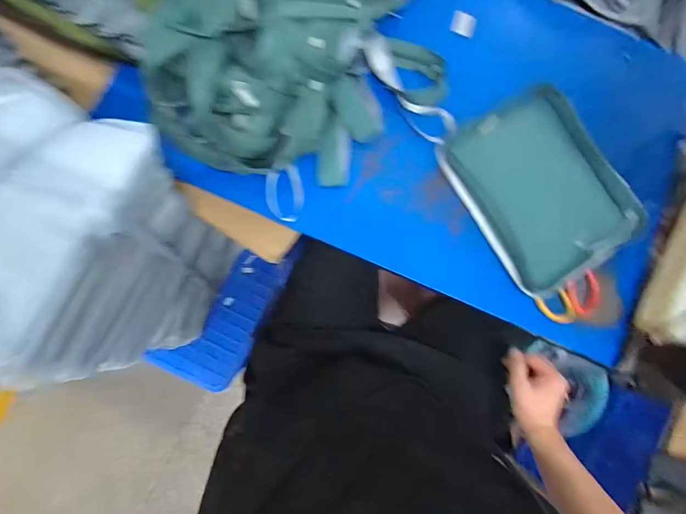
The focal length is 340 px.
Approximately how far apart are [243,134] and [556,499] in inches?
25.81

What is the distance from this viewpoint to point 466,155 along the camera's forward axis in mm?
547

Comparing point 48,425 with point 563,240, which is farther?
point 48,425

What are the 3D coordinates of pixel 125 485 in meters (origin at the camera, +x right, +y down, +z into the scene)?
(-0.728, 0.768, 1.153)

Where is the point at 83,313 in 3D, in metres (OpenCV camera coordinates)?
(-0.307, 0.067, 0.407)

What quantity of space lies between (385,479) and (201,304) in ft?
1.86

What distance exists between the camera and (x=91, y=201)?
1.240ft

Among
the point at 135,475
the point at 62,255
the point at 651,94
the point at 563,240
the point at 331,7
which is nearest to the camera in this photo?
the point at 62,255

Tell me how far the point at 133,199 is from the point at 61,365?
0.713ft

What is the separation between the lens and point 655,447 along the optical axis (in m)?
0.81

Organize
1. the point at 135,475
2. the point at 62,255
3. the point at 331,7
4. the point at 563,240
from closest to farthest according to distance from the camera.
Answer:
the point at 62,255, the point at 331,7, the point at 563,240, the point at 135,475

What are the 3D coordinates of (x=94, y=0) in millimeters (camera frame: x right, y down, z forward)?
(-286, -295, 396)

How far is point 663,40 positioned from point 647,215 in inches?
15.39

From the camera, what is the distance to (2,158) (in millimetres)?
356

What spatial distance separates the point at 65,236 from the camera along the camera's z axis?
365mm

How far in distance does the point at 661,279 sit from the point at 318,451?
58.7 centimetres

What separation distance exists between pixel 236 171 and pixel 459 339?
49.0 cm

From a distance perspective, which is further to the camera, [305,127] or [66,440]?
[66,440]

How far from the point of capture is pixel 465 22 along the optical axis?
22.78 inches

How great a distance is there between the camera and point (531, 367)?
52.4 centimetres

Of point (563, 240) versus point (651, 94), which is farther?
point (651, 94)

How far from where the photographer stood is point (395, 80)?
1.858 feet

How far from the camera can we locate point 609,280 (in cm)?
54.4
